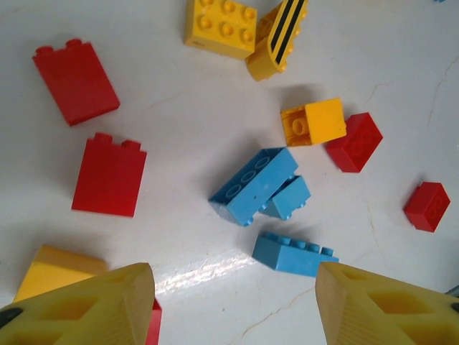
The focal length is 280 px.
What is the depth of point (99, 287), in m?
0.07
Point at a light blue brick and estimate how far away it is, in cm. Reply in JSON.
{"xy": [290, 197], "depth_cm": 20.7}
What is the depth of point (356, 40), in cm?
28.0
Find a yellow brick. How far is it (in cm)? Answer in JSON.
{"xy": [220, 25], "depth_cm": 19.1}
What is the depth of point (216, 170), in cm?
21.4
